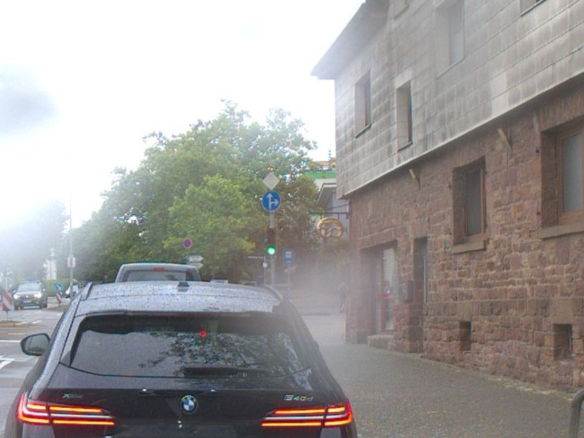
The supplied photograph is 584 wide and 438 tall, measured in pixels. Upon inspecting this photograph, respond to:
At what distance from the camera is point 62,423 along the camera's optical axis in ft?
17.5

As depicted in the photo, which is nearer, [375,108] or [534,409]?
[534,409]

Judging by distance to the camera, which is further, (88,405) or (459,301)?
(459,301)

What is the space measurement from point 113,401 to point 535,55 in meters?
10.9

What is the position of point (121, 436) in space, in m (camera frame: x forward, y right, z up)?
(5.32, -0.79, -0.97)

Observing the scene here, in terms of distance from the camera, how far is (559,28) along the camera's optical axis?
47.2ft

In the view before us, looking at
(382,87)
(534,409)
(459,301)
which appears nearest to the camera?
(534,409)

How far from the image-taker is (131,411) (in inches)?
211

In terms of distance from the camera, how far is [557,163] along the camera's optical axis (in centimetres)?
1558

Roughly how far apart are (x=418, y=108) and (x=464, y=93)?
2643 millimetres

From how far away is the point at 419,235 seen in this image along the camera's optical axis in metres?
21.7

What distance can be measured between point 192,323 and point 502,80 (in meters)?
11.8

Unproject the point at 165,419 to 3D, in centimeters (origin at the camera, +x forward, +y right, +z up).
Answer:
(536, -59, -89)

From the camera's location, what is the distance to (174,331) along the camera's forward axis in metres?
5.39

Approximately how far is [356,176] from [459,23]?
6608 mm

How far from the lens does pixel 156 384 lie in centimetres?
539

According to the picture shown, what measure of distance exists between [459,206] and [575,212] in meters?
4.38

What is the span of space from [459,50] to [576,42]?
578cm

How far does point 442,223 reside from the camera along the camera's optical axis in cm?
2019

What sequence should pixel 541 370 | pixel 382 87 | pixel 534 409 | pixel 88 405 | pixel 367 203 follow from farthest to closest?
pixel 367 203 → pixel 382 87 → pixel 541 370 → pixel 534 409 → pixel 88 405

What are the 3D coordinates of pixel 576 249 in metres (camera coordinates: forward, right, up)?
(14.56, 3.45, -0.36)

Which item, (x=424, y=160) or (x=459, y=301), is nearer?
(x=459, y=301)

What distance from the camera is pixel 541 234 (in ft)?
51.1
